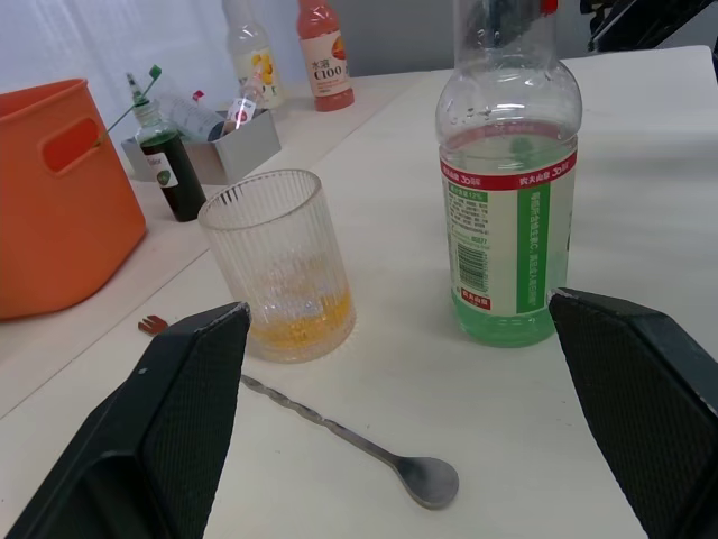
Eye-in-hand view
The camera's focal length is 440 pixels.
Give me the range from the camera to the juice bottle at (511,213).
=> 19.7cm.
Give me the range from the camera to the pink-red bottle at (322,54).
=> 63.5cm.
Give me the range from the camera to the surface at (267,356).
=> 26.8cm.
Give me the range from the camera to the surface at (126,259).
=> 42.1cm.
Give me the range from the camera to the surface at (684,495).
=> 6.1cm.
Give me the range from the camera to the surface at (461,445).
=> 19.7cm.
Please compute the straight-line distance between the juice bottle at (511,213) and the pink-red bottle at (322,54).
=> 53.4cm.
